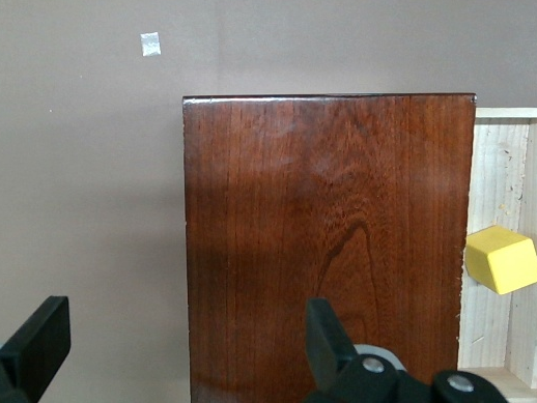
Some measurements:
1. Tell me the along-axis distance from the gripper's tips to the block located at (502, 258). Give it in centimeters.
~24 centimeters
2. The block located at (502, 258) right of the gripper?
yes
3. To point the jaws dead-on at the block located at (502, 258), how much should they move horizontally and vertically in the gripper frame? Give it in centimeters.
right by 31 centimeters, then down by 6 centimeters
